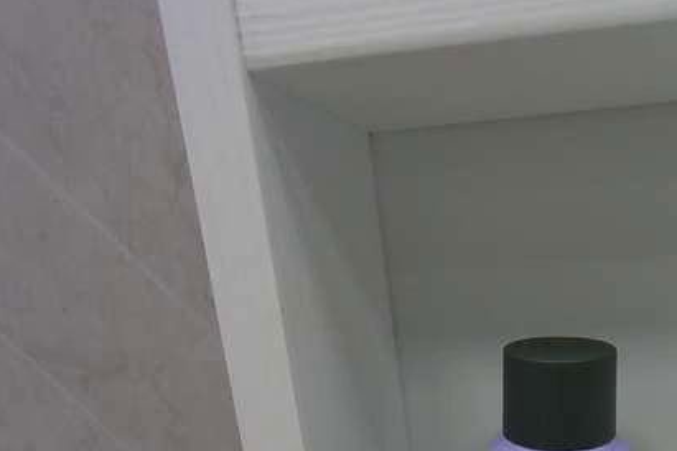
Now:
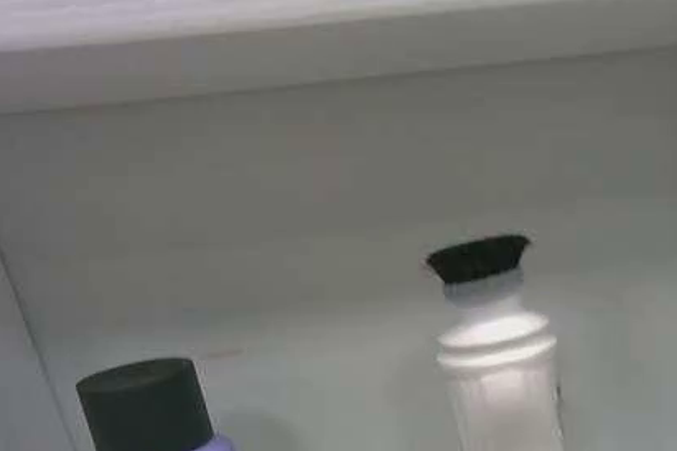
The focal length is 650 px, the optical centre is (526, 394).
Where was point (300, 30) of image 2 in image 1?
out of view
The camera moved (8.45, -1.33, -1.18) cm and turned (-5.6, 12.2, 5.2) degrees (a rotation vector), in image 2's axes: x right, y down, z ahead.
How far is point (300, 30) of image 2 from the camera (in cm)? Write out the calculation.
Match in image 1: out of view, so can't triangulate
Depth ≈ 16.5 cm
